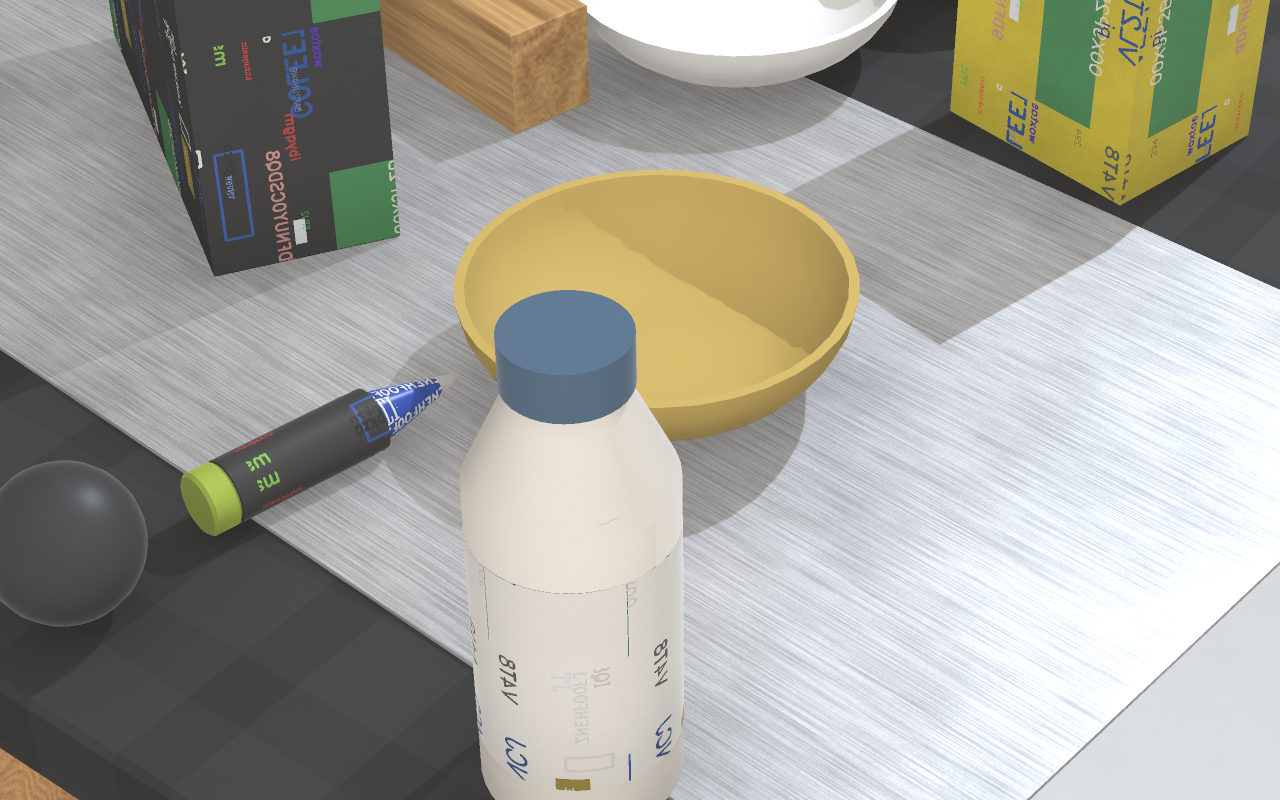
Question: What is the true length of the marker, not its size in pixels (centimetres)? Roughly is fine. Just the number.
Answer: 9

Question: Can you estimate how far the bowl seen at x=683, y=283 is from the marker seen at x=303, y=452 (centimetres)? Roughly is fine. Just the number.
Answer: 14

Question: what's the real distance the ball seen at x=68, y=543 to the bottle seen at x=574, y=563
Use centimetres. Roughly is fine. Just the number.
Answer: 15

